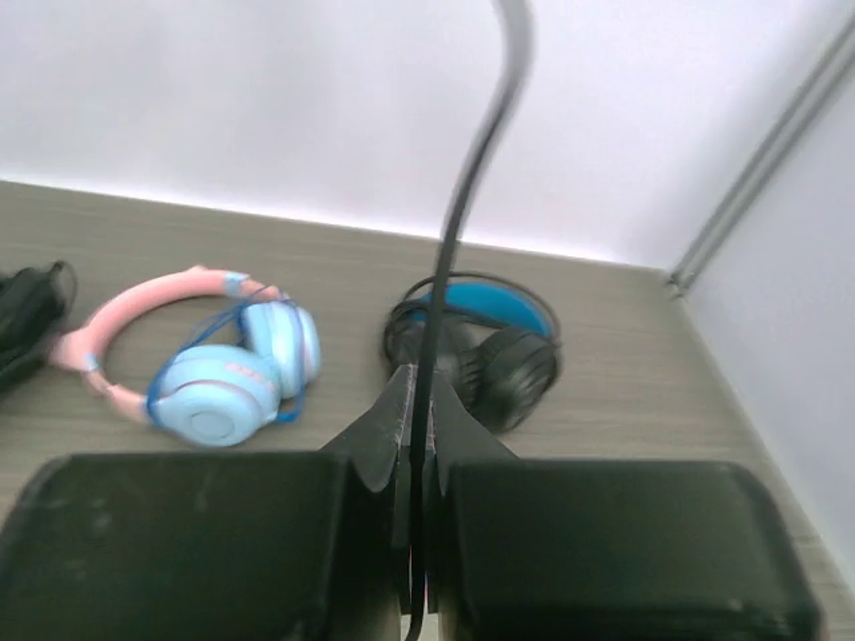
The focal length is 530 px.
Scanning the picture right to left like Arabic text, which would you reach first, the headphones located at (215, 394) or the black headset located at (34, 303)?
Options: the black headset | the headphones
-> the headphones
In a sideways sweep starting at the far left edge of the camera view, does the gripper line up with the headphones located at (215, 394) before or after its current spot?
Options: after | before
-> before
